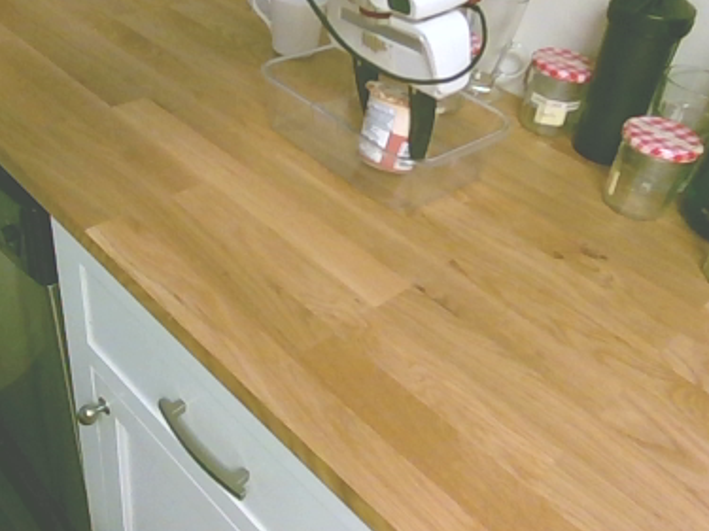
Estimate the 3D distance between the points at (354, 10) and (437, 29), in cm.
13.8
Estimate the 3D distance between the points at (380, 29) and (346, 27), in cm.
6.2
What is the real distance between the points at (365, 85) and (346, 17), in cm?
7.8
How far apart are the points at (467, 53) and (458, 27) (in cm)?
2.7
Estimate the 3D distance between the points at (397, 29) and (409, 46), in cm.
2.3
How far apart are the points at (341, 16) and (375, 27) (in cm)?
6.1
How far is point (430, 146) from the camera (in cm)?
79.9
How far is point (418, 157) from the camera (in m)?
0.80
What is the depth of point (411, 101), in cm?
76.3
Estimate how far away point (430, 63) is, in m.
0.70
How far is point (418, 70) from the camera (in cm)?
71.7
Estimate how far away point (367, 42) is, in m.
0.78
